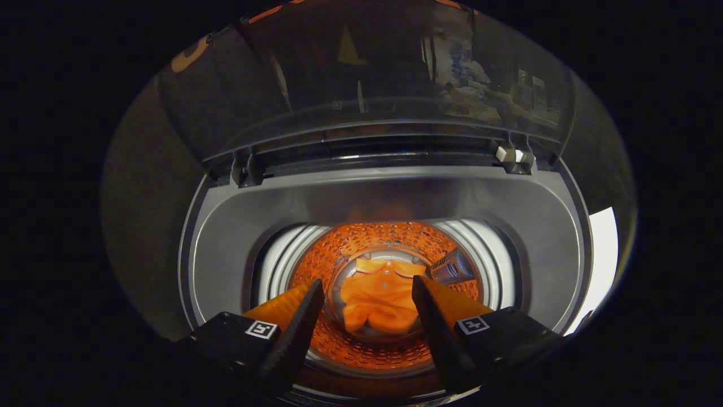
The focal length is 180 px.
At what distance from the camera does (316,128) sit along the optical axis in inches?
4.72

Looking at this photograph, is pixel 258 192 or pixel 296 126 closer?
pixel 296 126

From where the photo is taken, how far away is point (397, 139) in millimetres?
132

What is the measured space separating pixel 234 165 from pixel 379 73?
0.488ft

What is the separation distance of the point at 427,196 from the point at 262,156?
0.499ft

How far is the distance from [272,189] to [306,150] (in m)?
0.048

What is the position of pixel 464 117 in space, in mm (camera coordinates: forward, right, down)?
(104, 73, -77)

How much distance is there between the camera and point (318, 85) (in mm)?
89

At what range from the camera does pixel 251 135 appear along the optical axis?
0.120 metres

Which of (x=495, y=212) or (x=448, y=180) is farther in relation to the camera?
(x=495, y=212)

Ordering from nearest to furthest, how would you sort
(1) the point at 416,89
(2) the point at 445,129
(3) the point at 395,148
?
(1) the point at 416,89, (2) the point at 445,129, (3) the point at 395,148

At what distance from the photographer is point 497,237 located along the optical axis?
0.160m

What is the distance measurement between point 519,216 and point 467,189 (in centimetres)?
7.3

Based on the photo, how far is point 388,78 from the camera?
0.085 m

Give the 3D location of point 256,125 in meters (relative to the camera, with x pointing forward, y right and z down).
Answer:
(0.112, -0.090, -0.077)

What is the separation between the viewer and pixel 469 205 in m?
0.154

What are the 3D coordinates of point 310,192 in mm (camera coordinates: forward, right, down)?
(148, -47, -14)

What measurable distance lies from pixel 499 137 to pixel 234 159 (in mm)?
241

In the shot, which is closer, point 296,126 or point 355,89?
point 355,89

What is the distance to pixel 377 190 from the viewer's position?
5.68 inches

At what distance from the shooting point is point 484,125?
0.107m

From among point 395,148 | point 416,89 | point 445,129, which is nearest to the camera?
point 416,89

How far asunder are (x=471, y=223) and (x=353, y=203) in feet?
0.433
